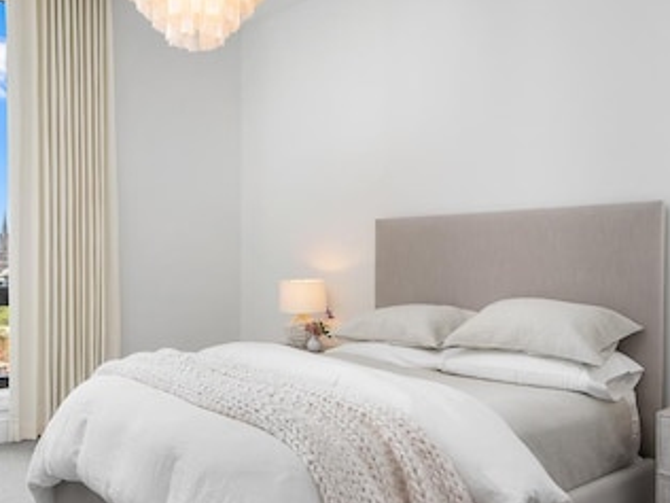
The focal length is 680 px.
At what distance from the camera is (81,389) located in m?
2.39

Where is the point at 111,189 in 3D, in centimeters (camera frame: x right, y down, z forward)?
(-139, -38, 408)

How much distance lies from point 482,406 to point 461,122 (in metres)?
1.96

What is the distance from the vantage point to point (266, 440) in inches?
66.2

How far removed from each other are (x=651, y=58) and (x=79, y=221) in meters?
3.03

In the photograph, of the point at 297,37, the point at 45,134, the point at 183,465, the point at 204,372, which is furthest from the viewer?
the point at 297,37

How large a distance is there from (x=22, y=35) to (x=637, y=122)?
10.4ft

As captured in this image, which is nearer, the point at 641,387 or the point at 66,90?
the point at 641,387

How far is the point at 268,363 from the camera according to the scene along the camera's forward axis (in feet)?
8.31

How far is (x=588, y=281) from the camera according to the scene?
10.1ft

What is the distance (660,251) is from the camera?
2857 millimetres

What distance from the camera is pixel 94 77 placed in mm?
4016

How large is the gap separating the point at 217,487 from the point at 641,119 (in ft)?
7.72

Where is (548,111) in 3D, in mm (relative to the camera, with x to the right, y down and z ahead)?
(968, -642, 3323)

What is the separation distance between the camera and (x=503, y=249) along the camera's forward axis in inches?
132

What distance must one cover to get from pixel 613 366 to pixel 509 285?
70 centimetres

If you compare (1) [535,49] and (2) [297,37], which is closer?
(1) [535,49]

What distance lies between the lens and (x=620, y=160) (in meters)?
3.07

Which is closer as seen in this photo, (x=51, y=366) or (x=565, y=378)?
(x=565, y=378)

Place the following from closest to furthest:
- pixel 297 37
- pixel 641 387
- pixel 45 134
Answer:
1. pixel 641 387
2. pixel 45 134
3. pixel 297 37

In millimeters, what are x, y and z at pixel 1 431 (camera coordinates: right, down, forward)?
(-1910, 1032, 3657)

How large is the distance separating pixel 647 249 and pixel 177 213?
2.86 m

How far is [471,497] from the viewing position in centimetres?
179
